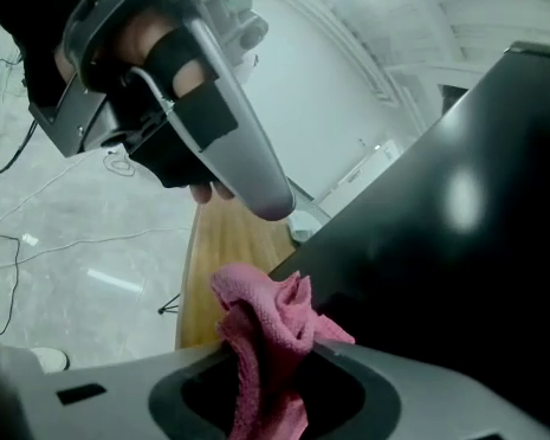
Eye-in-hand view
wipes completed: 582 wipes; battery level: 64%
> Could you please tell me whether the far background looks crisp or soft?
Soft and slightly hazy
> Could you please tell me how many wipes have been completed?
582 wipes have been completed.
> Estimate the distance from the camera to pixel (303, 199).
353.8 cm
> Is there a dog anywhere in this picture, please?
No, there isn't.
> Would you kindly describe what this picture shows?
A gripper holds a crumpled pink cloth beside a large glossy black surface, while a hand operates another grey device above a wooden surface in a room with a pale floor and white walls.
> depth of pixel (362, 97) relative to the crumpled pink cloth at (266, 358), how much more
259.8 cm
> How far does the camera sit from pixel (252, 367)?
6.8 cm
